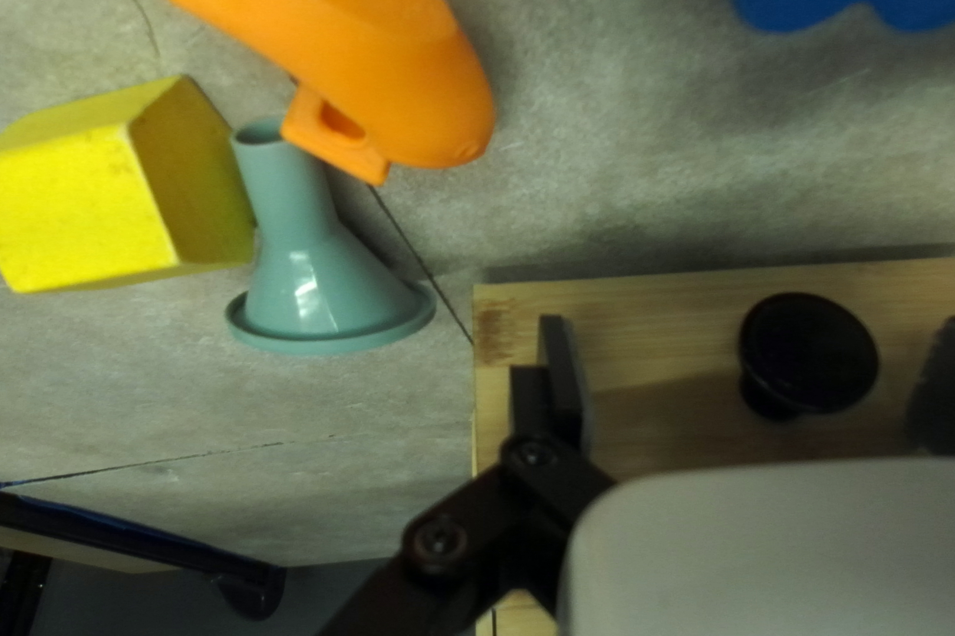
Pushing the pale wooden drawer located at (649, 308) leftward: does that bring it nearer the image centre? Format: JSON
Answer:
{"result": "yes"}
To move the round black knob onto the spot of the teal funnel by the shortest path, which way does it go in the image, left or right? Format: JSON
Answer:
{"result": "left"}
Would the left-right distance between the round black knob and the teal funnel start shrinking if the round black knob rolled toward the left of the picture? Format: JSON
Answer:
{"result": "yes"}
